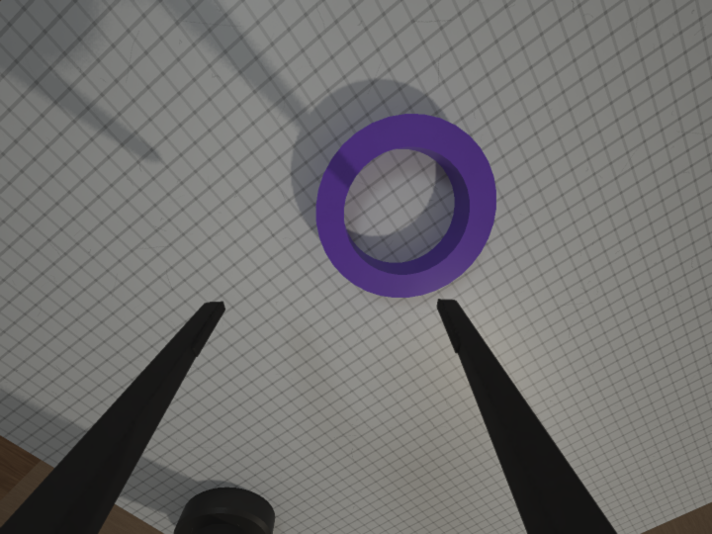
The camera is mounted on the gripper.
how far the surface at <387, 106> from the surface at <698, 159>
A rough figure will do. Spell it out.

Nine inches.

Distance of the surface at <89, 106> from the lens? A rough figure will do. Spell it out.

Six inches.

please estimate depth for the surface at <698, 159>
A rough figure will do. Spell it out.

Eight inches.

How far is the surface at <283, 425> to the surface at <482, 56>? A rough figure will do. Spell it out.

Twelve inches.

